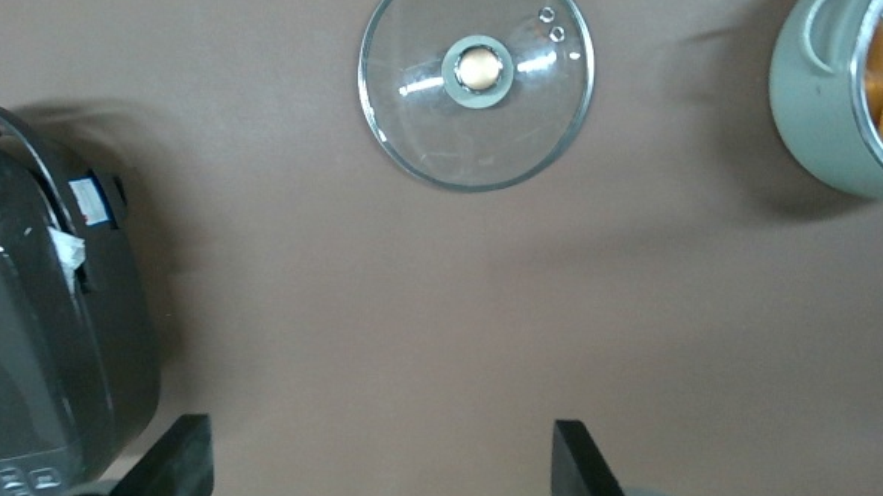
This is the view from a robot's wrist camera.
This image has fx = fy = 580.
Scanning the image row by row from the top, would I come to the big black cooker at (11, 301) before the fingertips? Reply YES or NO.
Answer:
YES
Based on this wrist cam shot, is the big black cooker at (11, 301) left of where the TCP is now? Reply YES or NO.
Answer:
YES
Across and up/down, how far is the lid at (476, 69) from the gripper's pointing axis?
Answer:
right: 6.4 cm, up: 18.3 cm
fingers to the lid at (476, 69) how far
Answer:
44.7 cm
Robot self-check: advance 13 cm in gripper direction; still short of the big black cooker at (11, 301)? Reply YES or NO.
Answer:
YES
